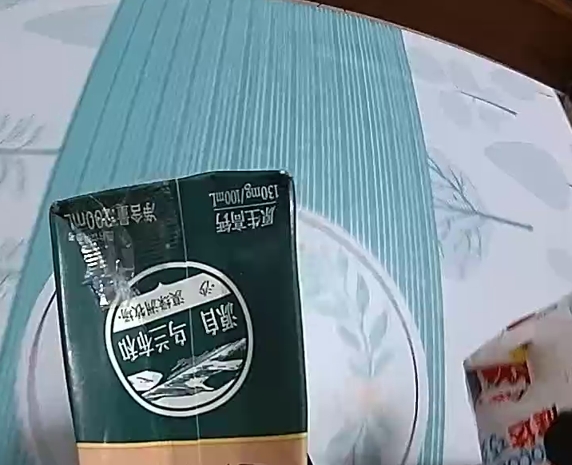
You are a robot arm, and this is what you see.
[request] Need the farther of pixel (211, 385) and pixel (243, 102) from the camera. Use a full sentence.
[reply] Of the two, pixel (211, 385) and pixel (243, 102), the farther is pixel (243, 102).
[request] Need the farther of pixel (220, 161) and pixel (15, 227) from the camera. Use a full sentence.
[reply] Of the two, pixel (220, 161) and pixel (15, 227), the farther is pixel (220, 161).
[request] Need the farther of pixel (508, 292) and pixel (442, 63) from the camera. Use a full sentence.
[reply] Of the two, pixel (508, 292) and pixel (442, 63), the farther is pixel (442, 63).
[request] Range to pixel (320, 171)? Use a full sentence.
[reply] Seen from the camera, pixel (320, 171) lies at a depth of 29.3 cm.
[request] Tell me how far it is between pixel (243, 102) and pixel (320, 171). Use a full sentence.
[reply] Taking depth into account, pixel (243, 102) and pixel (320, 171) are 6.7 cm apart.
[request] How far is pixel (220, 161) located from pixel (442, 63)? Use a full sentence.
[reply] The real-world distance between pixel (220, 161) and pixel (442, 63) is approximately 22.9 cm.
